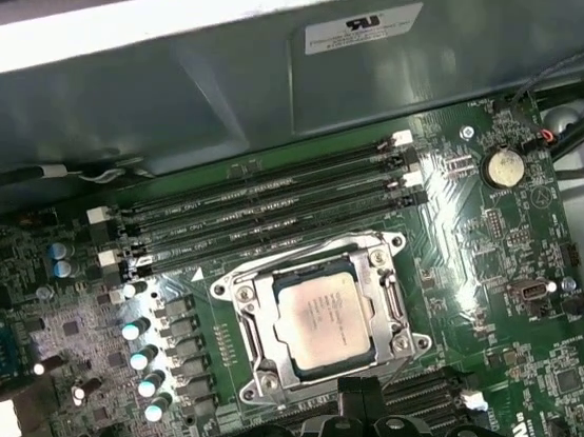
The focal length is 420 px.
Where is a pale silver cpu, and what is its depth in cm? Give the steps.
Pixel: (319, 309)
Edges: (245, 338), (400, 296)
Apparent size = sqrt((400 - 245)^2 + (338 - 296)^2) = 161 px
Real size ≈ 8.1 cm
Depth = focal length * real size / apparent size = 420 * 8.1 / 161 = 21.1 cm
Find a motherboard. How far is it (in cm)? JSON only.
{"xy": [193, 306], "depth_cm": 21.0}
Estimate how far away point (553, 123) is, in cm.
24.3
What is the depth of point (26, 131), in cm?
12.3
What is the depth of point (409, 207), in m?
0.220
